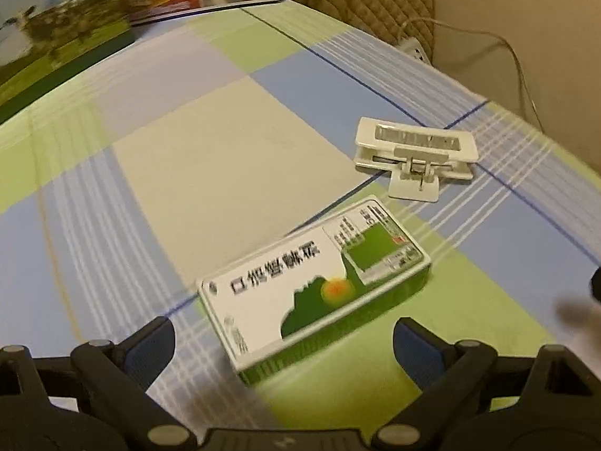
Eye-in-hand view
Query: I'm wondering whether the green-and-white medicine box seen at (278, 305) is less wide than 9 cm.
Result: yes
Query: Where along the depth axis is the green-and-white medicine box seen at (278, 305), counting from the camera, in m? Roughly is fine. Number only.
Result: 0.18
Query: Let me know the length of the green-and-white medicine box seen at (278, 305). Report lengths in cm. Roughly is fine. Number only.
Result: 11
